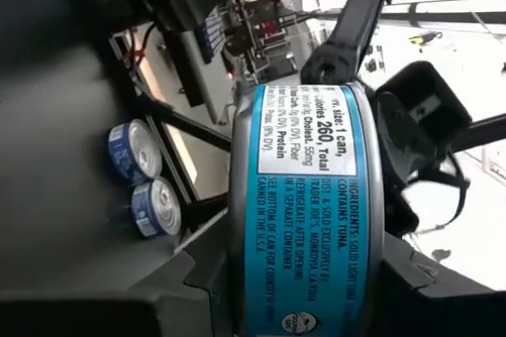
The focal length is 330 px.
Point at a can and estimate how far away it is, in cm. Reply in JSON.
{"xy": [133, 150], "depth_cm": 42.7}
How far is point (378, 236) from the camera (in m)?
0.072
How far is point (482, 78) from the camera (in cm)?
311.6
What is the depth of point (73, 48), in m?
0.408
